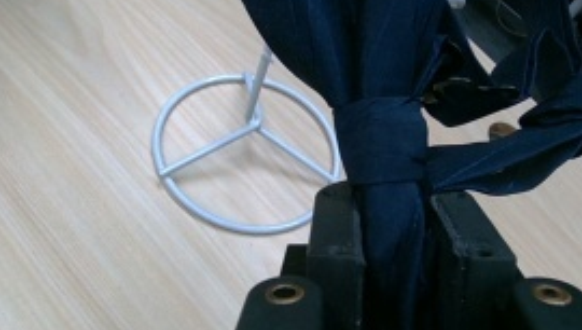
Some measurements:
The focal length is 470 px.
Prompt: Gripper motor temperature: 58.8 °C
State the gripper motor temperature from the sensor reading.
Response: 58.8 °C

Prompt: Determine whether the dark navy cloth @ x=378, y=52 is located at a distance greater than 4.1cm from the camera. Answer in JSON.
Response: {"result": true}

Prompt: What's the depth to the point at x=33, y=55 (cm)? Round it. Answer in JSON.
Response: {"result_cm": 35}

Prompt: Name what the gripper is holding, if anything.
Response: Dark navy fabric

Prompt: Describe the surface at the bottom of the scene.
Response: Light wood-grain surface

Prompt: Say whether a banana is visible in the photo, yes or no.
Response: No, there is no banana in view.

